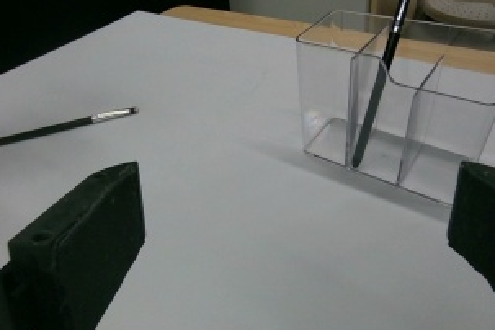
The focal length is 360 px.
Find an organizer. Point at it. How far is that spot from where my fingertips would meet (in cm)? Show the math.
Where the fingertips would meet: at (291, 175), depth ≈ 11.2 cm
Organizer: at (448, 77), depth ≈ 24.8 cm
Ahead = object depth - fingertip depth = 24.8 - 11.2 = 13.6 cm
Right of the fingertips ≈ 12.1 cm
Down from the fingertips ≈ -6.1 cm
Total distance = √(ahead² + right² + down²) = √(13.6² + 12.1² + (-6.1)²) = 19.2 cm
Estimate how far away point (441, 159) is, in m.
0.225
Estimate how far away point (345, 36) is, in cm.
27.5
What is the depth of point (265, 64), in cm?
43.2
